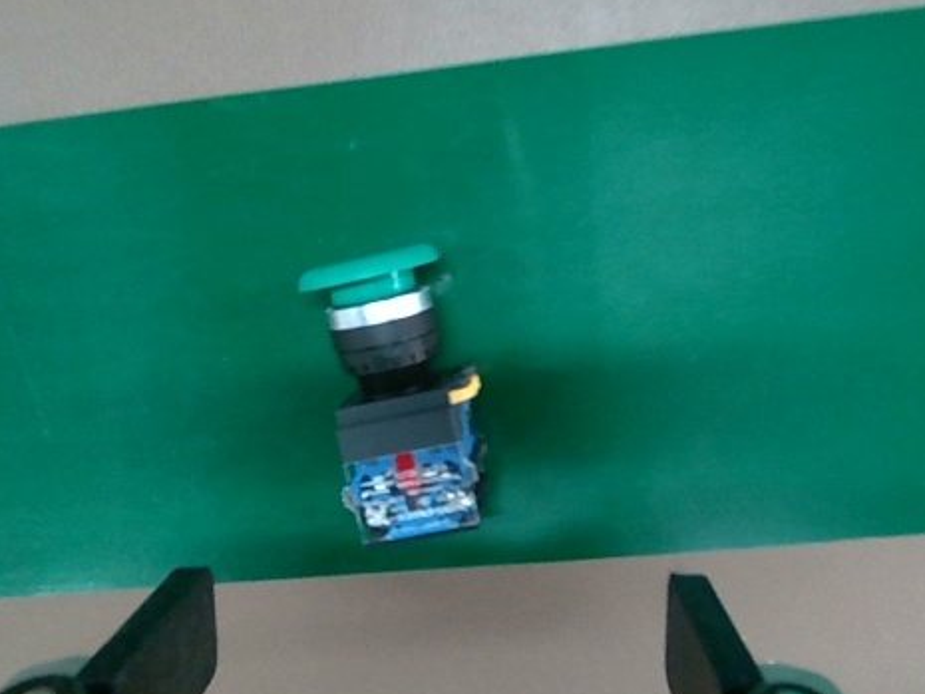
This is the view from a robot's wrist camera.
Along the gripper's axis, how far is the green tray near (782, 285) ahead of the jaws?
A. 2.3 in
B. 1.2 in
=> A
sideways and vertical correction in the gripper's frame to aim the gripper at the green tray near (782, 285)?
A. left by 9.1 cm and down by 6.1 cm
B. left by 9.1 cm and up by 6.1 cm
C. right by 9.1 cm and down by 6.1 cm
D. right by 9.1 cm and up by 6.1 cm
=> D
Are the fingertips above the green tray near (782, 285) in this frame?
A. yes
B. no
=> B
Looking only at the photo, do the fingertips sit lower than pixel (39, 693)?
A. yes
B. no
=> B
